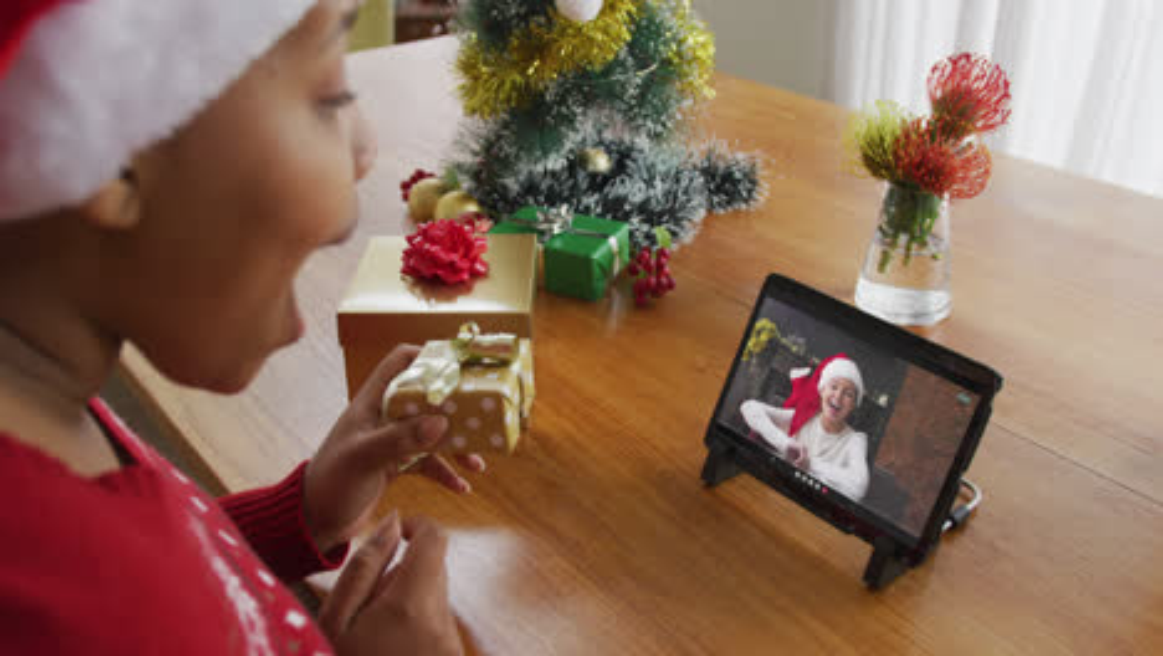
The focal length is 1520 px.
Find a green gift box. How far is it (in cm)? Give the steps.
Location: (572, 249)
Opposite edges: (510, 217), (617, 272)
Apparent size = sqrt((617 - 510)**2 + (272 - 217)**2) = 120 px
Actual size ~ 13.5 cm
Distance = focal length * actual size / apparent size = 1520 * 13.5 / 120 = 171.0 cm
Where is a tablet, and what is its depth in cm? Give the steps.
Location: (851, 416)
Opposite edges: (739, 349), (960, 483)
Apparent size = sqrt((960 - 739)**2 + (483 - 349)**2) = 258 px
Actual size ~ 22.5 cm
Distance = focal length * actual size / apparent size = 1520 * 22.5 / 258 = 132.6 cm
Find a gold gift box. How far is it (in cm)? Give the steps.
Location: (431, 304)
Opposite edges: (339, 326), (535, 274)
Apparent size = sqrt((535 - 339)**2 + (326 - 274)**2) = 203 px
Actual size ~ 20.1 cm
Distance = focal length * actual size / apparent size = 1520 * 20.1 / 203 = 150.5 cm
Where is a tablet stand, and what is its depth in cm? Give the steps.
Location: (880, 545)
Opposite edges: (706, 453), (903, 572)
Apparent size = sqrt((903 - 706)**2 + (572 - 453)**2) = 230 px
Actual size ~ 19.7 cm
Distance = focal length * actual size / apparent size = 1520 * 19.7 / 230 = 130.2 cm
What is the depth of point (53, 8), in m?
0.873
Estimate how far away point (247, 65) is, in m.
0.944
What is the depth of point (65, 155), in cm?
90.3
